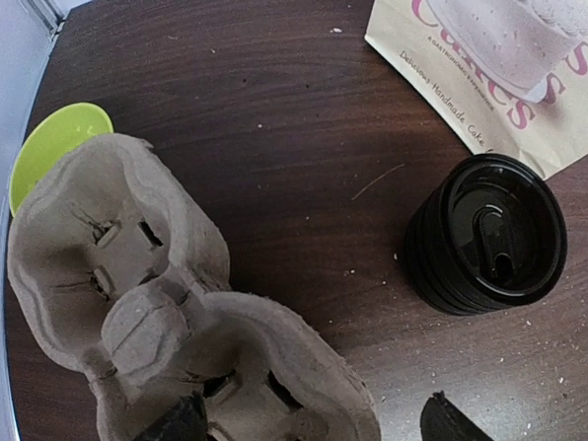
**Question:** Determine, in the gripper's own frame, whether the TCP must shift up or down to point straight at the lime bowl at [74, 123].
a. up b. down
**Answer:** a

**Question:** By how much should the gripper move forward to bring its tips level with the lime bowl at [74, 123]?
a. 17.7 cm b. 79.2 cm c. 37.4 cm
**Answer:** a

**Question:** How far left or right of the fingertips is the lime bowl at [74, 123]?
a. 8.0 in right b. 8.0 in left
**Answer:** b

